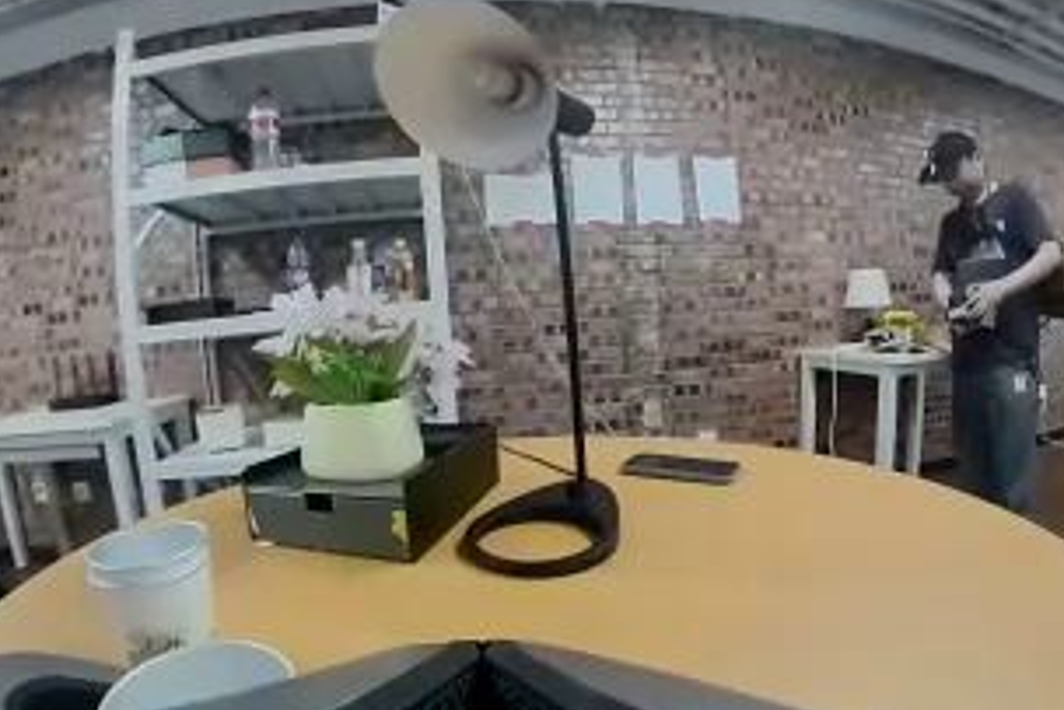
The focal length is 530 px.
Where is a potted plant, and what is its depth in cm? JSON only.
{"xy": [341, 358], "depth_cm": 50.0}
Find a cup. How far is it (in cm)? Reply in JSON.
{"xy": [152, 575], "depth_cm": 25.5}
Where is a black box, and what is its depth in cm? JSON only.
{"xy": [393, 519], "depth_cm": 45.5}
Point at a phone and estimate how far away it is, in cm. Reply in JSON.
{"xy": [691, 470], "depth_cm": 65.0}
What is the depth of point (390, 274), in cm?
160.8
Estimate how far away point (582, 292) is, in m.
2.11
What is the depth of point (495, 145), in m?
0.43
